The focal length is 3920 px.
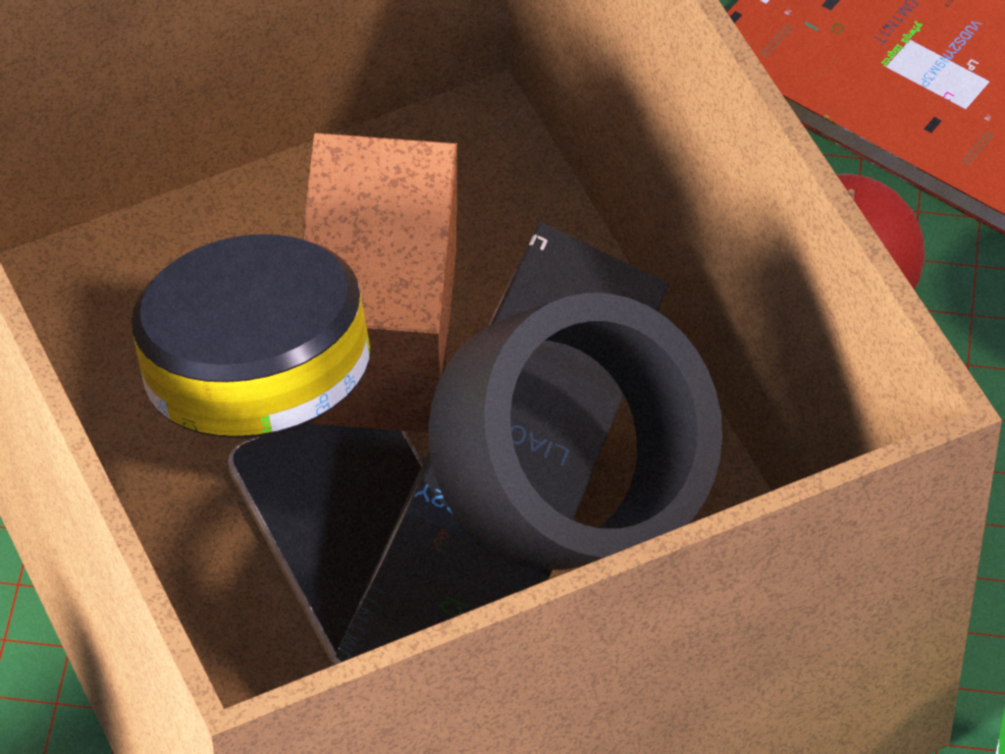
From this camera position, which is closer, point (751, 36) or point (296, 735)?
point (296, 735)

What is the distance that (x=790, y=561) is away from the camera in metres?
1.382

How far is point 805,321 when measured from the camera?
1506 millimetres

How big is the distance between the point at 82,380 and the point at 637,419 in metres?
0.293

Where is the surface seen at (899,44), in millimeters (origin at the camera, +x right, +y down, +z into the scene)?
(177, -148, 1750)

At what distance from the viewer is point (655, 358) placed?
1440 mm

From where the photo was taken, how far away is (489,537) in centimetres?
143.0

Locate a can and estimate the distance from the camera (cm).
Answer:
[250, 336], 142.1 cm

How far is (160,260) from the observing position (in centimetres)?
169.4

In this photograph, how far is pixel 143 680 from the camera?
140.1 centimetres

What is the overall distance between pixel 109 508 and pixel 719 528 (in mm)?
211

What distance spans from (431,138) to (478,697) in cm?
43.5

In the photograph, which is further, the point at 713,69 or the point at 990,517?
the point at 990,517

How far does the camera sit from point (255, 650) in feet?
5.169

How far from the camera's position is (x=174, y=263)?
146.0cm

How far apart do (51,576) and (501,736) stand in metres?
0.237

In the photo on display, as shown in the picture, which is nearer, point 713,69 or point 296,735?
point 296,735

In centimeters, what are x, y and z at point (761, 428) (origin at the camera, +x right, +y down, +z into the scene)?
(10.6, 2.1, 160.3)

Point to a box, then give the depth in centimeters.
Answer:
(392, 264), 149.6 centimeters
